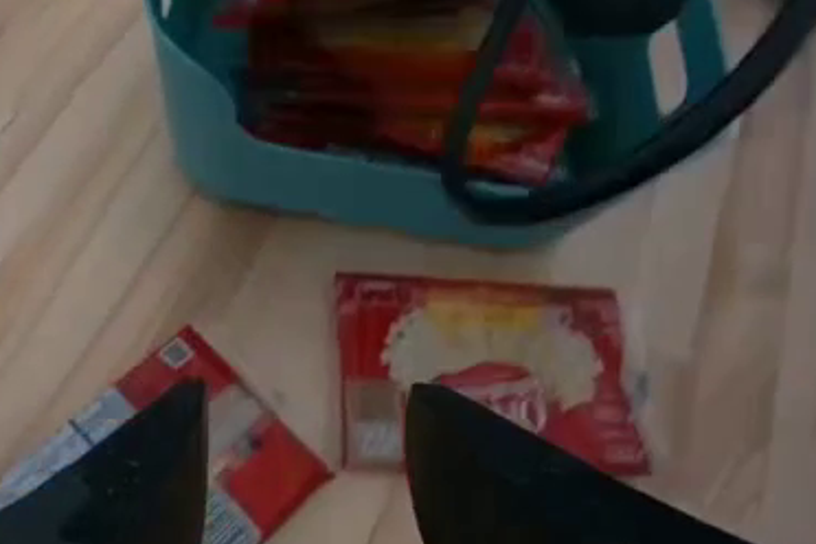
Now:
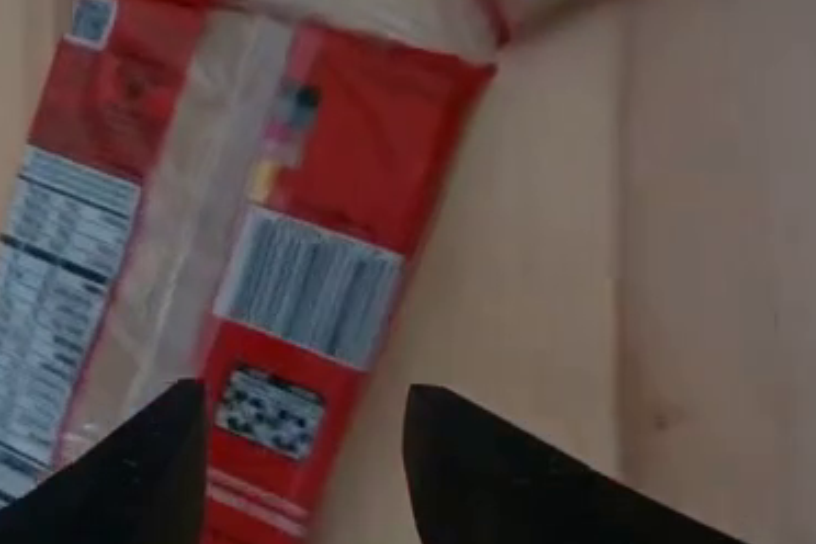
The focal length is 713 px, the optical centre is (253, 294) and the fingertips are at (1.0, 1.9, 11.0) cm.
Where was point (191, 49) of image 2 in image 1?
[216, 393]
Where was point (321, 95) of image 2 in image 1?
[262, 446]
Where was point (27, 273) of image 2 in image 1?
[76, 446]
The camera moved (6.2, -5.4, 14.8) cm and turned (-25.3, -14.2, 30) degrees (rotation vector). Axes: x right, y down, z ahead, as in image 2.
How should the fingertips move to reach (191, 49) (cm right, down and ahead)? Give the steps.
In image 1: (216, 393)
Lens distortion: small
With the camera's turn undone = (216, 393) rotated by (25.3, 14.2, -30) degrees = (364, 40)
Parallax in x = 364 - 191 = 173 px
Pixels from centre = 364 - 253 = 111 px
Depth = (focal length * move right - pixels from centre * move ahead) / parallax = (713 * 6.2 - 111 * 14.8) / 173 = (4420.6 - 1642.8) / 173 = 2777.8 / 173 = 16.1 cm
Right of the camera = (x - centre x) * depth / focal length = (191 - 253) * 16.1 / 713 = -1.4 cm
Down from the camera = (y - centre y) * depth / focal length = (49 - 294) * 16.1 / 713 = -5.5 cm
From the fingertips = (right, down, depth) - fingertips = (-1.4, -5.5, 16.1) - (1.0, 1.9, 11.0) = (-2.4, -7.4, 5.1) cm
Is that point where the fingertips would close? no
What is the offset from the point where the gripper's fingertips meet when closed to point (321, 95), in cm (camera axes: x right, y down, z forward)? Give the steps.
In image 1: (262, 446)
Lens distortion: small
With the camera's turn undone = (262, 446) rotated by (25.3, 14.2, -30) degrees = (434, 64)
Parallax in x = 434 - 321 = 113 px
Pixels from centre = 434 - 253 = 181 px
Depth = (focal length * move right - pixels from centre * move ahead) / parallax = (713 * 6.2 - 181 * 14.8) / 113 = (4420.6 - 2678.8) / 113 = 1741.8 / 113 = 15.4 cm
Right of the camera = (x - centre x) * depth / focal length = (321 - 253) * 15.4 / 713 = 1.5 cm
Down from the camera = (y - centre y) * depth / focal length = (95 - 294) * 15.4 / 713 = -4.3 cm
From the fingertips = (right, down, depth) - fingertips = (1.5, -4.3, 15.4) - (1.0, 1.9, 11.0) = (0.5, -6.2, 4.4) cm
Is that point where the fingertips would close? no
